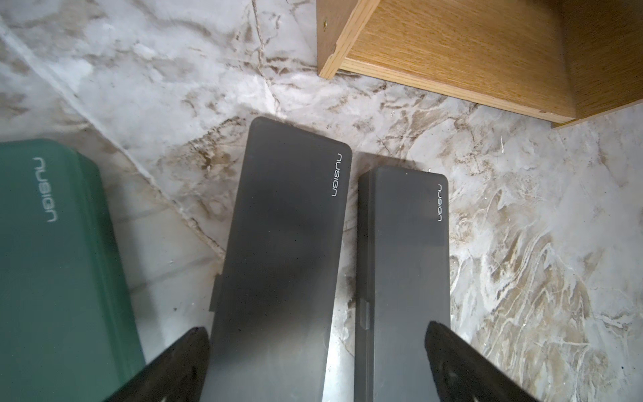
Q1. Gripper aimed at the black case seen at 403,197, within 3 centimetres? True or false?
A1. false

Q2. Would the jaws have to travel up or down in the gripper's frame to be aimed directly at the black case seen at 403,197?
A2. It's up.

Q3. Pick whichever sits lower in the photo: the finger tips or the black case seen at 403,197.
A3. In the photo, the finger tips appear lower than the black case seen at 403,197.

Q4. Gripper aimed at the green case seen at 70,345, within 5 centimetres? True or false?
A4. false

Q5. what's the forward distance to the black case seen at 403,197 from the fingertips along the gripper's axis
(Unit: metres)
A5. The black case seen at 403,197 is 0.088 metres ahead.

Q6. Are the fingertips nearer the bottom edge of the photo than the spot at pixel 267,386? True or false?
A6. False.

